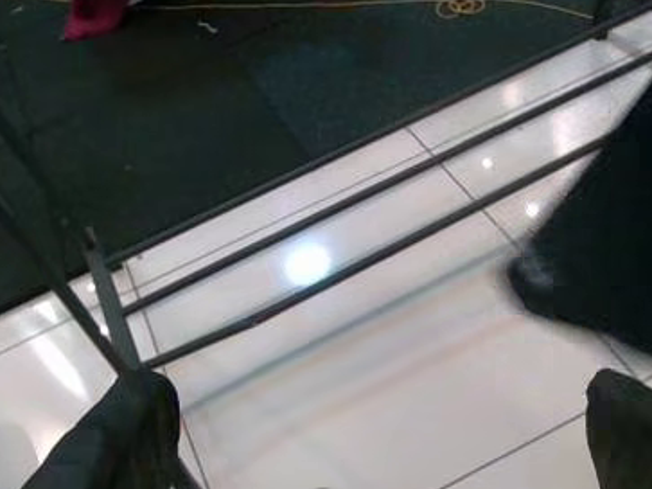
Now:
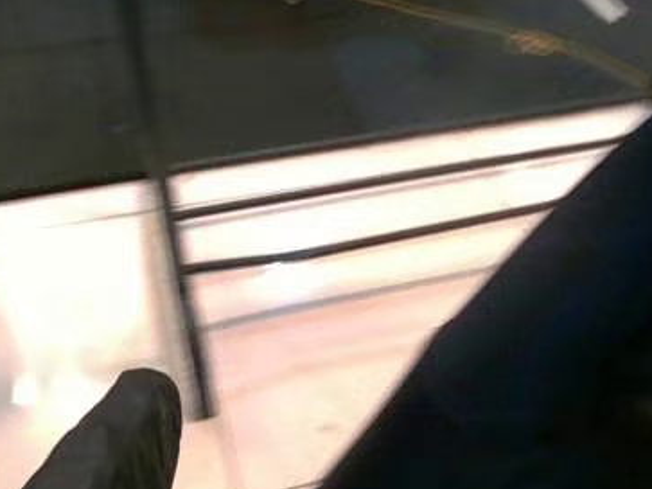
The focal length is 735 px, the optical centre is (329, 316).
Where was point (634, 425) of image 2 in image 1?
on the gripper
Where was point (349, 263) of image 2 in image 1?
[313, 305]
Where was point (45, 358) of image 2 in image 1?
hidden
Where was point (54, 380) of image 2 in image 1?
out of view
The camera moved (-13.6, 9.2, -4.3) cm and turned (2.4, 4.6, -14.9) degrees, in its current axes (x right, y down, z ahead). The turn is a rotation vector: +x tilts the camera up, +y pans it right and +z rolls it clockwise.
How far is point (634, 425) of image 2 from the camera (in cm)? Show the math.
Match in image 1: it moves with the camera, so can't triangulate
Depth by eye ~ 8.9 cm
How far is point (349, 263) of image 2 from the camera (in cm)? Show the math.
Match in image 1: (313, 305)
Lens distortion: small
Corrected for the turn = (313, 305) rotated by (-2.4, -4.6, 14.9) degrees = (254, 324)
Disparity in x = 254 - 349 = -95 px
Pixels from centre = 254 - 329 = -75 px
Depth = (focal length * move right - pixels from centre * move ahead) / disparity = (735 * (-13.6) - (-75) * (-4.3)) / (-95) = (-9996 - 322.5) / (-95) = -10318.5 / (-95) = 108.6 cm
